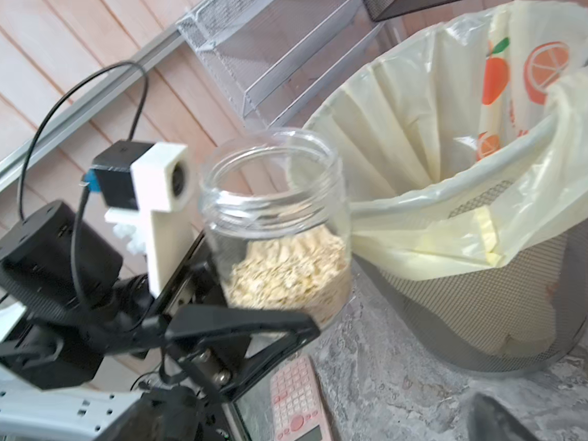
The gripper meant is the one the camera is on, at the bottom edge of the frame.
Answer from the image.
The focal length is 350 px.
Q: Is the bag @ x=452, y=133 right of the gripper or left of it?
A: right
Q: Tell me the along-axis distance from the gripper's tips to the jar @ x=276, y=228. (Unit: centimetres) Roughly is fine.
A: 10 centimetres
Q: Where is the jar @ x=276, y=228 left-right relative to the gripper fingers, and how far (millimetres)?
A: left 22 millimetres
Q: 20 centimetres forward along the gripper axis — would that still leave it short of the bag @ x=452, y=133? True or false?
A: true
